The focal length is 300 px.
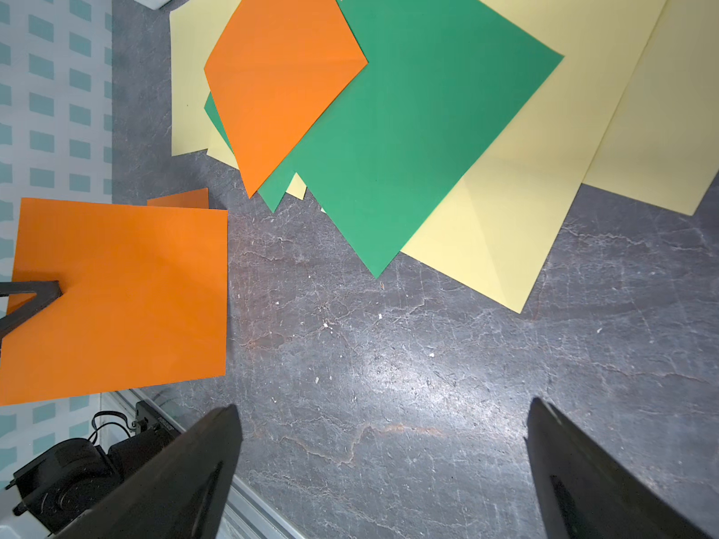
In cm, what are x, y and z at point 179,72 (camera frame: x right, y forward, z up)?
(-25.8, 44.4, 26.6)

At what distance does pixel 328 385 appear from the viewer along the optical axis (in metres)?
0.301

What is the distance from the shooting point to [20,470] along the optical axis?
0.408 metres

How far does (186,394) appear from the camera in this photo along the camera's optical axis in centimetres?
47.2

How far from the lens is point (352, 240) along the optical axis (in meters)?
0.274

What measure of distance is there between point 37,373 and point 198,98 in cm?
34.1

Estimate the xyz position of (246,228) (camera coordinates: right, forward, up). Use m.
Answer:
(-0.133, 0.367, 0.046)

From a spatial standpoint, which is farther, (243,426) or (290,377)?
(243,426)

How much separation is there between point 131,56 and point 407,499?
74.3cm

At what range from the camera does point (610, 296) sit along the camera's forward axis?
0.167 metres

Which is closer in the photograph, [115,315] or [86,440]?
[115,315]

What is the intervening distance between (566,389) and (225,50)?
0.475 meters

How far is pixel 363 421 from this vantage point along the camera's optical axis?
0.910 ft

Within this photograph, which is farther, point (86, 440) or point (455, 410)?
point (86, 440)

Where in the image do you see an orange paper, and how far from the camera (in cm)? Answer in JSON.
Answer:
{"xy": [115, 298], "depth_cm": 35.3}

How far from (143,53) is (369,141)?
19.74 inches

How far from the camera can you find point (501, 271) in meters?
0.201

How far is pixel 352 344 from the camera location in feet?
0.922
